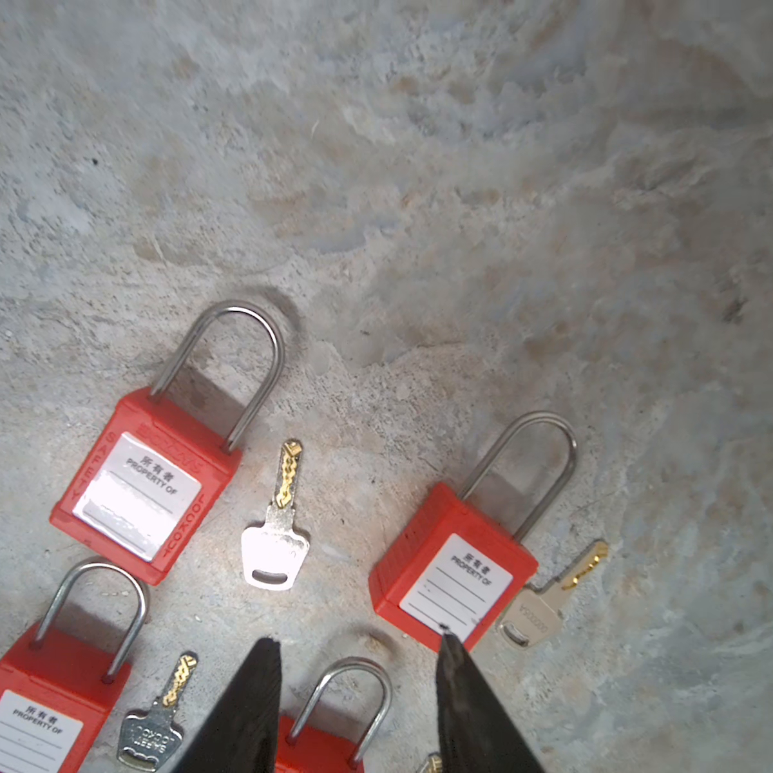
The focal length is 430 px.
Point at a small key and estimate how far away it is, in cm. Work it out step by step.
Location: (531, 621)
Opposite edges: (513, 644), (596, 541)
Apparent size = sqrt((596 - 513)^2 + (644 - 541)^2) = 132 px
Physical size ≈ 5.1 cm
Depth = focal length * physical size / apparent size = 430 * 5.1 / 132 = 16.6 cm
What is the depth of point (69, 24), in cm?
12.3
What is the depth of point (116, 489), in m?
0.132
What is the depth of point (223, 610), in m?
0.165
